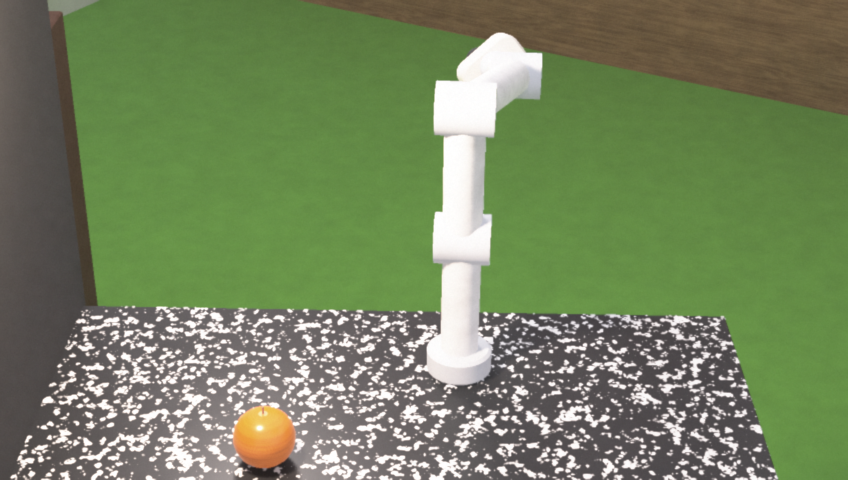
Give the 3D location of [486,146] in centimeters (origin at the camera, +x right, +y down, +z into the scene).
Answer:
(19.3, -28.9, 429.6)

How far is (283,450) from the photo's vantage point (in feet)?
5.373

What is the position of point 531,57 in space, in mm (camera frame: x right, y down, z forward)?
(149, -253, 1930)

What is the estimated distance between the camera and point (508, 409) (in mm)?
1774

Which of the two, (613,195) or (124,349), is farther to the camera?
(613,195)

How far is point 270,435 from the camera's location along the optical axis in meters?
1.627

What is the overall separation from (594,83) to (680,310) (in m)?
1.452

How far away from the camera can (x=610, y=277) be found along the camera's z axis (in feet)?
11.858

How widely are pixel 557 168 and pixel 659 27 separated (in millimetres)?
856

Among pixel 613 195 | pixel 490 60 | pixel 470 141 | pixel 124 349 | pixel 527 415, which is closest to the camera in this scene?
pixel 470 141

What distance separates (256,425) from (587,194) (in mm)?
2508

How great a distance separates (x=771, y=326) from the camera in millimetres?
3418

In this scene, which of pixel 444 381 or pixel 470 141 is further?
pixel 444 381

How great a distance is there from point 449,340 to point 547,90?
9.753 ft

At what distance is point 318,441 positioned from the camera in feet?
5.614

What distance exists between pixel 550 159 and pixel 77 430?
2670 mm

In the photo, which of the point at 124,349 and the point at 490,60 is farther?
the point at 490,60

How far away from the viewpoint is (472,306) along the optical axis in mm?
1781

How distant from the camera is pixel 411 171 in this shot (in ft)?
13.579

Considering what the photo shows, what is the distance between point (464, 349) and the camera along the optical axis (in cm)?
180.9

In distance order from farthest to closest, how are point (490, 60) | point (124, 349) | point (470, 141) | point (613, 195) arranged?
point (613, 195)
point (490, 60)
point (124, 349)
point (470, 141)

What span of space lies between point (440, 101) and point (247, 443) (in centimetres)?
45.8

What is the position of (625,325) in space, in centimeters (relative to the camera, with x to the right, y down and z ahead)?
(28.2, 12.0, 195.0)
